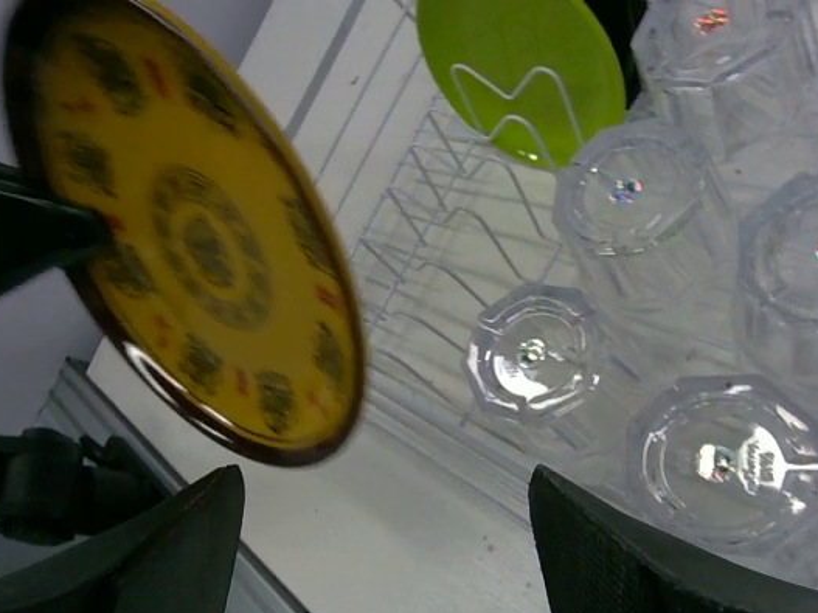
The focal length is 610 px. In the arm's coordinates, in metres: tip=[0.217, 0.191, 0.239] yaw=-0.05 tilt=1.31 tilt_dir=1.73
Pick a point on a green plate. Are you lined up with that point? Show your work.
Green plate: pixel (502, 38)
Spot straight below the gripper: (643, 539)
Error right in the picture ≈ -0.009 m
Error up in the picture ≈ 0.263 m
Picture right, in the arm's axes = (cos(yaw), sin(yaw)) = (cos(-0.05), sin(-0.05)) = (0.999, -0.050)
Picture up, in the arm's axes = (-sin(yaw), cos(yaw)) = (0.050, 0.999)
Move = error right × picture right + error up × picture up = -0.009 × (0.999, -0.050) + 0.263 × (0.050, 0.999) = (0.004, 0.263) m
Target = tip + move = (0.217, 0.191) + (0.004, 0.263) = (0.221, 0.454) m
Distance to move = √(0.004² + 0.263²) = 0.263 m
Lined up (within 0.02 m)? 0.263 ≥ 0.02, so no
